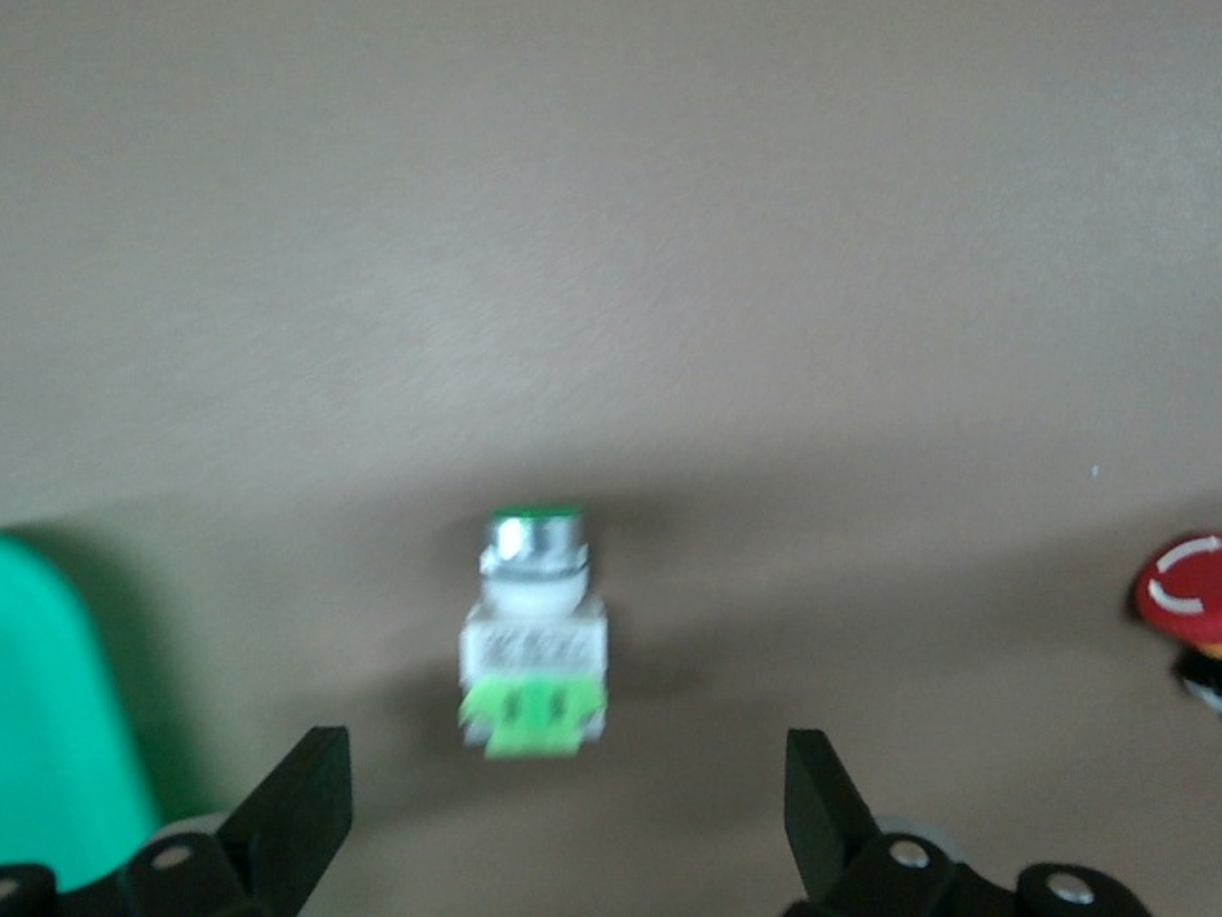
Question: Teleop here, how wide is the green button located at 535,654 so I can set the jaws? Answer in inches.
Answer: 1.4 in

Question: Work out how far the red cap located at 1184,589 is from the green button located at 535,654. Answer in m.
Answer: 0.186 m

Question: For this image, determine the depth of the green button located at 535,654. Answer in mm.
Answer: 183 mm

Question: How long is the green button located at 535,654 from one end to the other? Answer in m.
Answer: 0.061 m

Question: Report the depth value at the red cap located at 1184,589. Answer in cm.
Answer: 21.1 cm

